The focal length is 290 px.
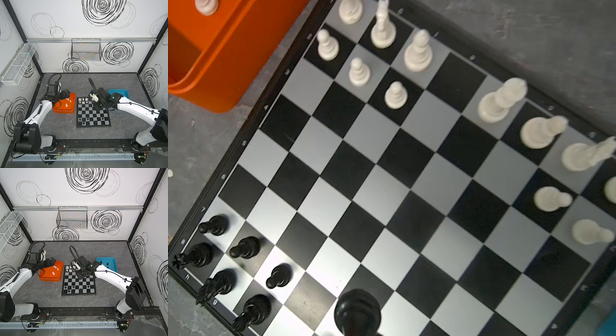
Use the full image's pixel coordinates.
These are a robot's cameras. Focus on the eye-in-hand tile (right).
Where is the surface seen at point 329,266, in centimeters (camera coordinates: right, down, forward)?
(-5.0, 7.2, 21.3)

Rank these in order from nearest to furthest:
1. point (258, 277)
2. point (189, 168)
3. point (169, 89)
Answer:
1. point (169, 89)
2. point (258, 277)
3. point (189, 168)

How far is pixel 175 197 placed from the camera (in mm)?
233

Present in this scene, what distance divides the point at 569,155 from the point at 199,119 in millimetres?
293

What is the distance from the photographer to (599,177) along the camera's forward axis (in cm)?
21.9

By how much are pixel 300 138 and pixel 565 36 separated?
213mm

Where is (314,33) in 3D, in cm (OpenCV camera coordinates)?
(-6.3, -10.0, 22.8)

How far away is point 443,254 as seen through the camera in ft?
0.704

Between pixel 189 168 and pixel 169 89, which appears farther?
pixel 189 168

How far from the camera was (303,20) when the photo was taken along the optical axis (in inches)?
9.65

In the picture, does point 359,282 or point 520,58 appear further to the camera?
point 520,58

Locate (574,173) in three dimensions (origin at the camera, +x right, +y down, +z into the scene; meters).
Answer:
(0.122, 0.005, 0.219)

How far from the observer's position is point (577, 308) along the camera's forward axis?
0.213 meters

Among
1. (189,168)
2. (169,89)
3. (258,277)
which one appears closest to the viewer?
(169,89)

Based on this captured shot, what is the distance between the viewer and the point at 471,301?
0.696 ft

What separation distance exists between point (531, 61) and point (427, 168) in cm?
11.2

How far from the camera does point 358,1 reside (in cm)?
22.1

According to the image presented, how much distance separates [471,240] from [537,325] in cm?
6.9

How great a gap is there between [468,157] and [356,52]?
0.371 ft

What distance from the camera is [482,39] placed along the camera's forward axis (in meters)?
0.244

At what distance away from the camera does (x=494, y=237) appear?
0.216m

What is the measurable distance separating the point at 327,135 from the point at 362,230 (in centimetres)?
7.4

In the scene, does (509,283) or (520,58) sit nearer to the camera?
(509,283)
